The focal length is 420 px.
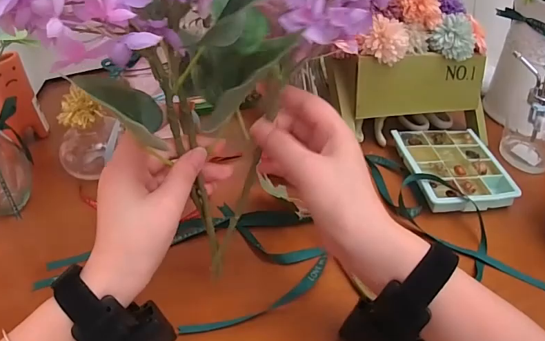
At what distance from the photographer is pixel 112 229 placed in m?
0.234

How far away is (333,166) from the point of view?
0.260 meters

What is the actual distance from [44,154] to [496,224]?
593mm

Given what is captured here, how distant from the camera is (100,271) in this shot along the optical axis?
22.6 cm

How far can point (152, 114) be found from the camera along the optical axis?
0.841 feet

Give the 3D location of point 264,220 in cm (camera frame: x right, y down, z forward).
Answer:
(-0.8, 4.9, 41.9)

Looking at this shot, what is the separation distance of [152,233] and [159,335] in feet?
0.297

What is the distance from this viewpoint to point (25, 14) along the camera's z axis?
18.4cm

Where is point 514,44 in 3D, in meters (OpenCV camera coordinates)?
(0.367, -0.191, 0.536)

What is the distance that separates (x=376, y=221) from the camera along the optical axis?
249mm

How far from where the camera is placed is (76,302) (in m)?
0.217

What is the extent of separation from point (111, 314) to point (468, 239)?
34.7 cm

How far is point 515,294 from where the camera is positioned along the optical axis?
1.108 ft

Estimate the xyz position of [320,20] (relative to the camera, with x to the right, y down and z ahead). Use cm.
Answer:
(3.2, -9.2, 24.9)

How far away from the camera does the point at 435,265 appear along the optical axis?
0.794 ft
